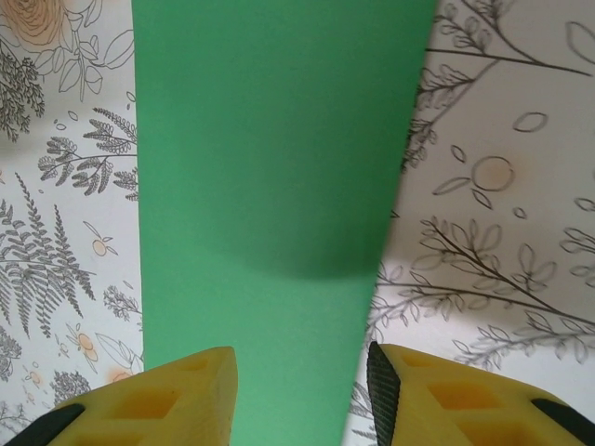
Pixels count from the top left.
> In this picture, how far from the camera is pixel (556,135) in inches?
3.2 inches
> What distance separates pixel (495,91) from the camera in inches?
3.3 inches
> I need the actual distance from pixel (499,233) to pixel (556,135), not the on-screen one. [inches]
1.0 inches
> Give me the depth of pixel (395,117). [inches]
3.7 inches
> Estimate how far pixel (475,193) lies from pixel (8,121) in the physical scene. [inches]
7.7 inches
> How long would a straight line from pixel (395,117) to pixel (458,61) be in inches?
0.7 inches
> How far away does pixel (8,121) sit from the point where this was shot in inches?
6.5 inches
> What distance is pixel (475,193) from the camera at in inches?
3.6 inches
